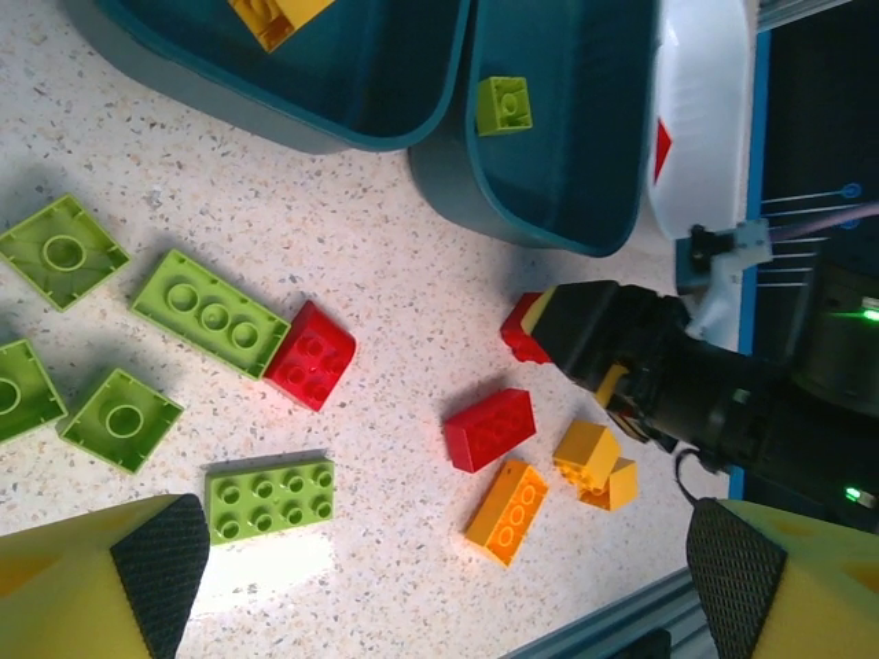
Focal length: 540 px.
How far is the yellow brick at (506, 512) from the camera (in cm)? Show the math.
Physical size: about 6.3 cm
Opposite edges: (485, 551), (532, 469)
Apparent size = sqrt((532 - 485)^2 + (551 - 469)^2) = 95 px
Depth = focal length * physical size / apparent size = 540 * 6.3 / 95 = 35.8 cm
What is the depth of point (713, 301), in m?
0.31
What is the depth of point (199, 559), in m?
0.09
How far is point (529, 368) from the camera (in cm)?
39.7
